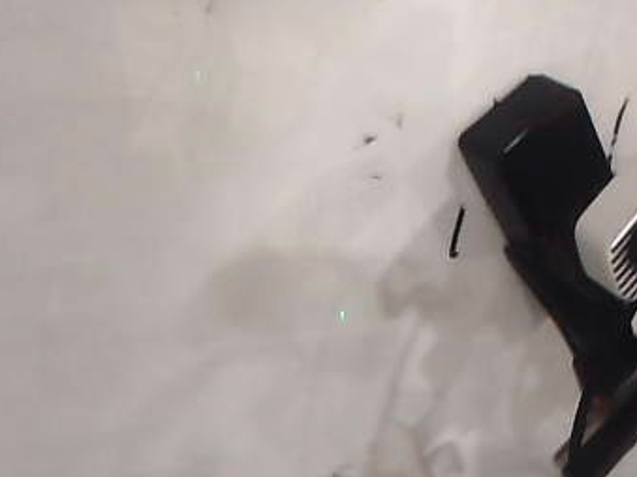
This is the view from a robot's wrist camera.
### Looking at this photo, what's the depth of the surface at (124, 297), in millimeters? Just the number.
299

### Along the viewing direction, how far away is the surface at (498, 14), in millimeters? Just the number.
311

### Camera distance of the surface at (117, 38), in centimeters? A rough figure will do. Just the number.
26

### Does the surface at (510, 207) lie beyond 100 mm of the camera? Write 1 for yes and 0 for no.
1

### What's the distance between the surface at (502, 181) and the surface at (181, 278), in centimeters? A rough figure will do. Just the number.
12

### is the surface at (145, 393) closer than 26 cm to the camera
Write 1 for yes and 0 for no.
0

